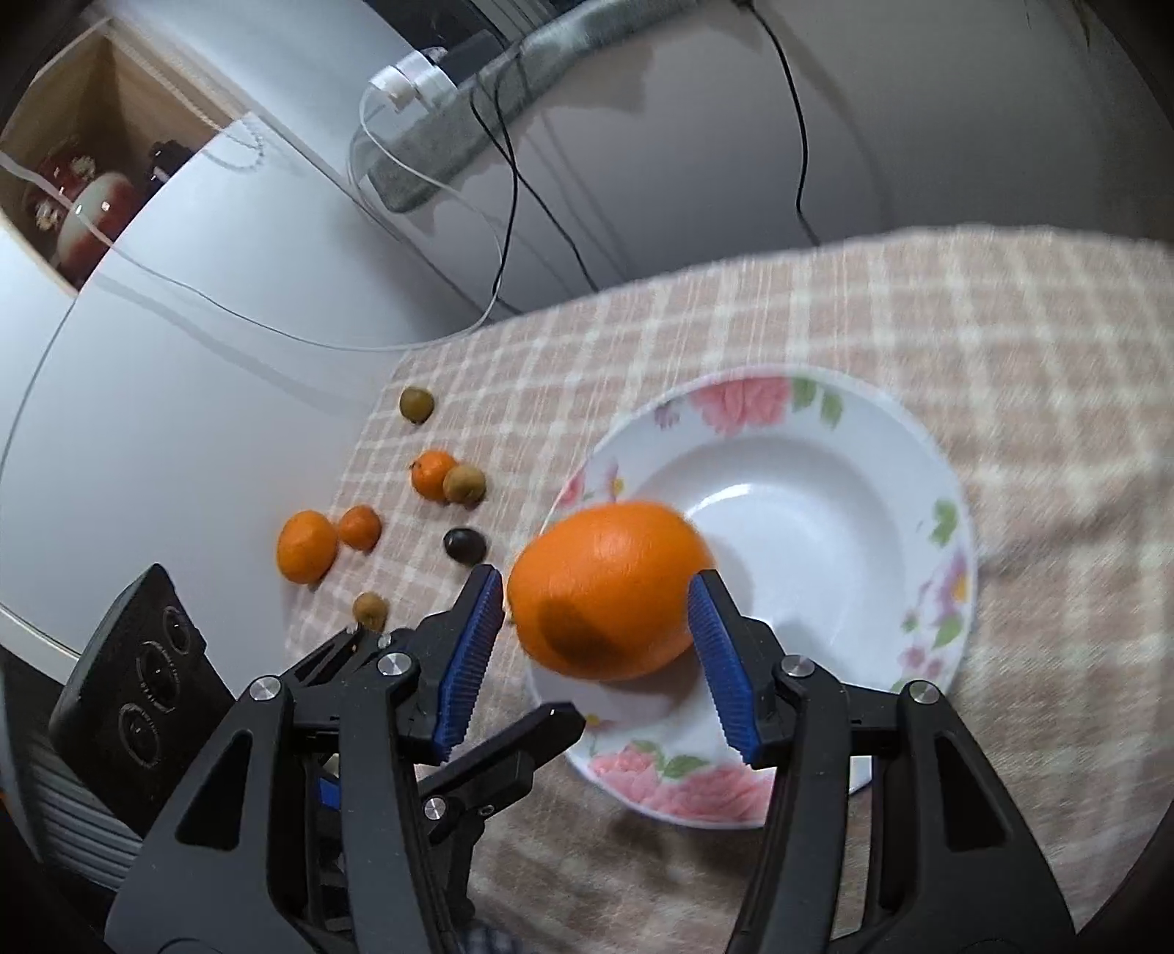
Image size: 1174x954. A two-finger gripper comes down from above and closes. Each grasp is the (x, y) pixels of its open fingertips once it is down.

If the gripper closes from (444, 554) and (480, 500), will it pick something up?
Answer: No

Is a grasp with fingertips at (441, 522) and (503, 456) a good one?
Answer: Yes

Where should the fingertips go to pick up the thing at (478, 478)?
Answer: [[452, 514], [489, 462]]

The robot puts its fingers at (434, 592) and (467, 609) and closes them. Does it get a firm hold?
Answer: No

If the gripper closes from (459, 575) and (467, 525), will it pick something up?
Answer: Yes

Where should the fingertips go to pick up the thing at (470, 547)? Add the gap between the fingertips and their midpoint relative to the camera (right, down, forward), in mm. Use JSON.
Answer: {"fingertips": [[454, 580], [484, 516]], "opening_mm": 44, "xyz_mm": [-74, 53, 270]}

